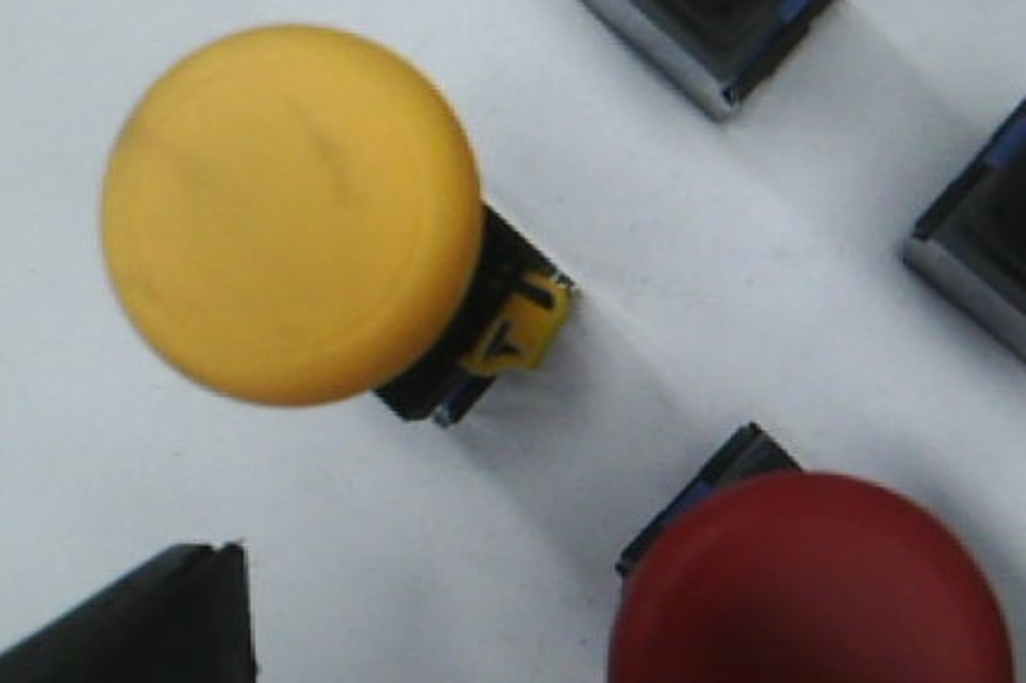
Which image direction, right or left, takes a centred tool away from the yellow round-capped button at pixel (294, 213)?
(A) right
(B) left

(A)

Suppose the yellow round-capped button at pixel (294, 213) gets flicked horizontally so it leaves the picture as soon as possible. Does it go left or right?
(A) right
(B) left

(B)

